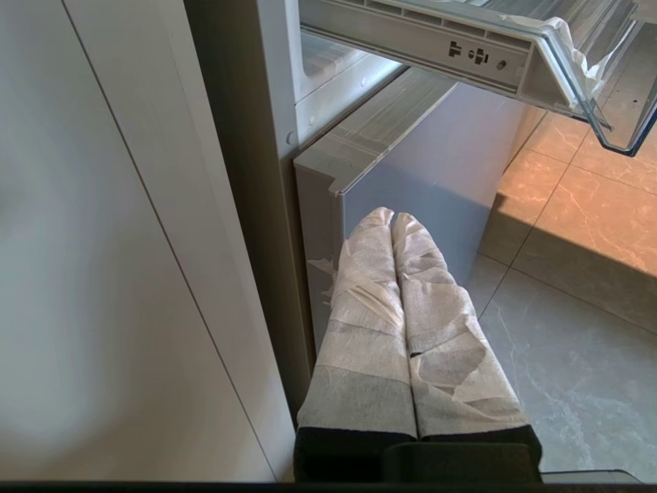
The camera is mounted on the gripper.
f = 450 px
Which of the spot at (192, 239) and the spot at (638, 325) is the camera farther from? The spot at (638, 325) is further away.
the camera and the spot at (298, 91) more than 60 cm apart? no
Length of the straight line joining the spot at (298, 91) and the spot at (60, 177)? It comes to 17.6 cm.
does the spot at (370, 31) sit closer to the lens than the spot at (621, 276) does yes
